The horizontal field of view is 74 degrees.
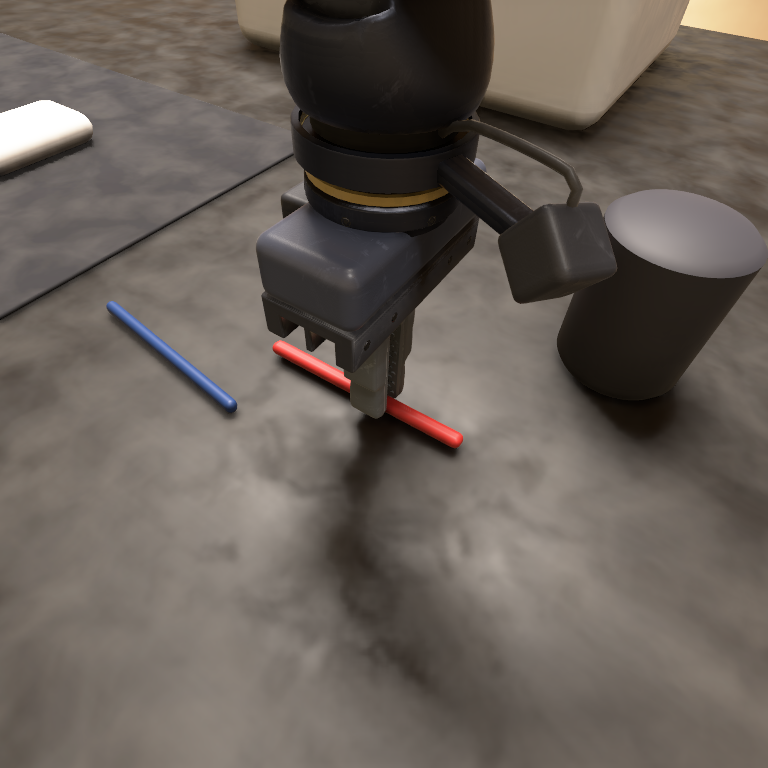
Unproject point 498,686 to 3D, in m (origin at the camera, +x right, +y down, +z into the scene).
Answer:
(0.049, 0.130, 0.217)

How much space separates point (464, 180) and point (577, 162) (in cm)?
45.8

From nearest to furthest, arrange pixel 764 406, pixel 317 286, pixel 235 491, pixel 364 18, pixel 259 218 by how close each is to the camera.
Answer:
pixel 364 18
pixel 317 286
pixel 235 491
pixel 764 406
pixel 259 218

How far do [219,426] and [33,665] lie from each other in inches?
5.43

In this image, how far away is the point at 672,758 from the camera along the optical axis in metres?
0.20

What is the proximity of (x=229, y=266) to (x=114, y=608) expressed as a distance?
262mm

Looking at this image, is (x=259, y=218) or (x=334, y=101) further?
(x=259, y=218)

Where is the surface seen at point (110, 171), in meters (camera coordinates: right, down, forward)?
(-0.265, -0.206, 0.488)

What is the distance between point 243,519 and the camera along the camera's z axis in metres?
0.26

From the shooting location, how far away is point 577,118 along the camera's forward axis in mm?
570

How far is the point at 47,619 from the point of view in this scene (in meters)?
0.23

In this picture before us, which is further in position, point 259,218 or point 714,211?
point 259,218

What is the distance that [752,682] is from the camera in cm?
22.1

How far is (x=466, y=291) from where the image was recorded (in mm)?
394

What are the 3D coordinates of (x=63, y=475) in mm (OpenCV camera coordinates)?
(-175, 50, 276)

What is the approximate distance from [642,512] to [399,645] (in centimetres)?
14.9

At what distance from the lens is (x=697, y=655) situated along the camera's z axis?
228 millimetres

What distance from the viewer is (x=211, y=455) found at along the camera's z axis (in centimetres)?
28.8

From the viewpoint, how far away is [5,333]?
0.35 m

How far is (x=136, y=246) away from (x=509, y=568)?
0.38 metres

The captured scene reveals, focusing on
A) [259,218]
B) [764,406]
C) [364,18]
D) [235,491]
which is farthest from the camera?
[259,218]

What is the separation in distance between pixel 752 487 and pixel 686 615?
0.315 ft

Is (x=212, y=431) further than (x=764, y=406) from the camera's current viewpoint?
No
